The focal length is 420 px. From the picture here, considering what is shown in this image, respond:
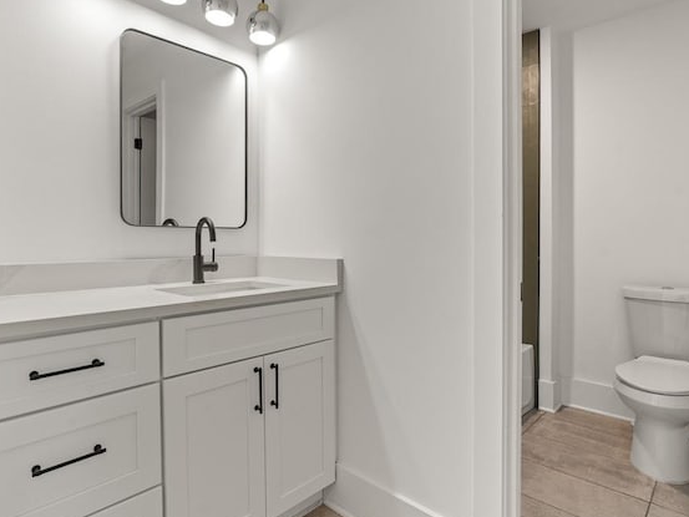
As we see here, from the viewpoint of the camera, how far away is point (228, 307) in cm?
131

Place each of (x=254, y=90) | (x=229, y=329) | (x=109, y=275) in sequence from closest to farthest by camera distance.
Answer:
(x=229, y=329), (x=109, y=275), (x=254, y=90)

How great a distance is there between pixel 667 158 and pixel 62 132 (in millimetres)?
2891

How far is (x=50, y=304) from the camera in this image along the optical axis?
117 cm

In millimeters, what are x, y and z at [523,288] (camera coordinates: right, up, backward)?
(1140, -191, -2651)

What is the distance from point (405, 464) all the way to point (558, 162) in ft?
6.79

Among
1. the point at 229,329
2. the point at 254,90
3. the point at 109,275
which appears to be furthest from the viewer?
the point at 254,90

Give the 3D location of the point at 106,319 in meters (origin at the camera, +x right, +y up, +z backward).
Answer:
(-0.60, -0.15, -1.05)

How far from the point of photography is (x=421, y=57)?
1413 mm

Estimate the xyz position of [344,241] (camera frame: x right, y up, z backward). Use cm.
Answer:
(0, 7, -166)

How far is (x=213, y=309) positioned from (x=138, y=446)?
412mm

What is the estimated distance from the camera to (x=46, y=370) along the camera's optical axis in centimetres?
96

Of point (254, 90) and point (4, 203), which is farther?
point (254, 90)

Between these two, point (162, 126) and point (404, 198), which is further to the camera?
point (162, 126)

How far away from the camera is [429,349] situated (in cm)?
140

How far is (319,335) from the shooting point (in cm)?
160

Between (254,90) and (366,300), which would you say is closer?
(366,300)

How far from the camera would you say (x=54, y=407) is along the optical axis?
969 millimetres

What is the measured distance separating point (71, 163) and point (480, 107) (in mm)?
1410

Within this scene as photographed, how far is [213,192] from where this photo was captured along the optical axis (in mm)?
1911

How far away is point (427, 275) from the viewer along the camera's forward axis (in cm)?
140

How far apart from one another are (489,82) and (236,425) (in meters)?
1.30

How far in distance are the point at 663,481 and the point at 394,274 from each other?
61.6 inches
